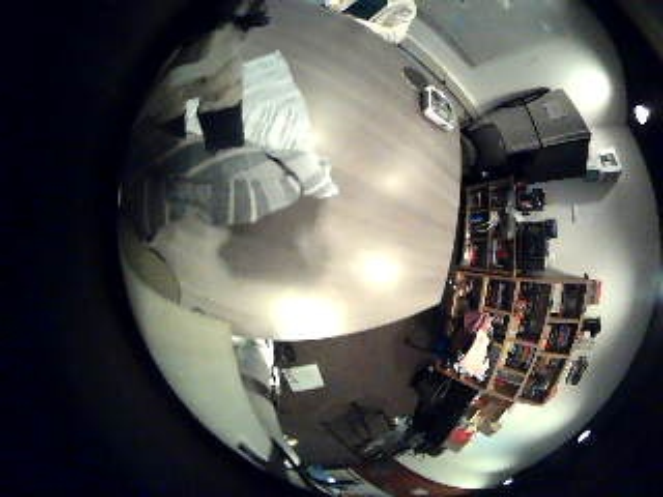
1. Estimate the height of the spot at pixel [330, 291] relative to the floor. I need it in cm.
0.0 cm.
